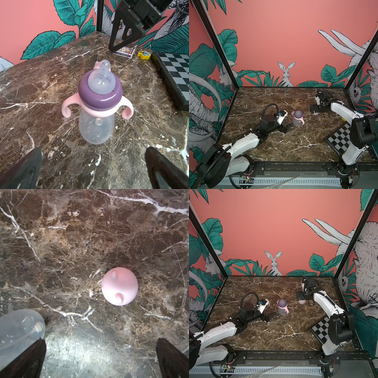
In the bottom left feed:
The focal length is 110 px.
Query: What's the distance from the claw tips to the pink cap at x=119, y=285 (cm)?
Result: about 9.7 cm
